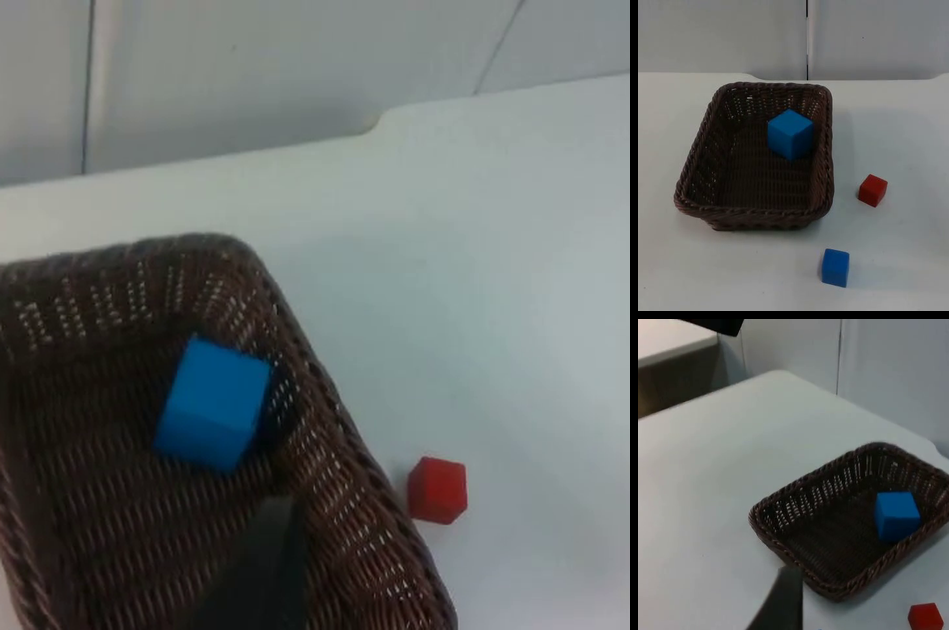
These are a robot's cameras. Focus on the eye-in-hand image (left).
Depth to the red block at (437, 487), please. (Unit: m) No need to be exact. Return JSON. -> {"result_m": 0.49}
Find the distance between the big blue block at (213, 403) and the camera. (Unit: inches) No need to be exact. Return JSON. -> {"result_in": 17}
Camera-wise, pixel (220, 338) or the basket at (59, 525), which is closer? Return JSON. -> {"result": "basket at (59, 525)"}
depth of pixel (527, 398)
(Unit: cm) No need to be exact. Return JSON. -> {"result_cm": 59}
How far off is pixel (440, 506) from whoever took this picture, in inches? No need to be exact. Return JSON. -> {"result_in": 19}
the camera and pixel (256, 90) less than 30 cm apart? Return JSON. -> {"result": false}
